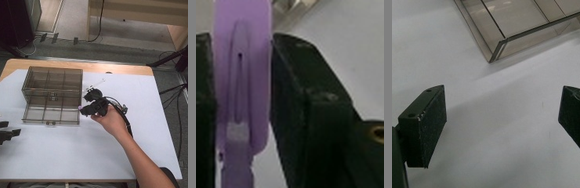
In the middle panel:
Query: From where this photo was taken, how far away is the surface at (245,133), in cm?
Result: 9.2
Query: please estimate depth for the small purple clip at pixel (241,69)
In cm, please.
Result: 9.1
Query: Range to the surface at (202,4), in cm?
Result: 17.5
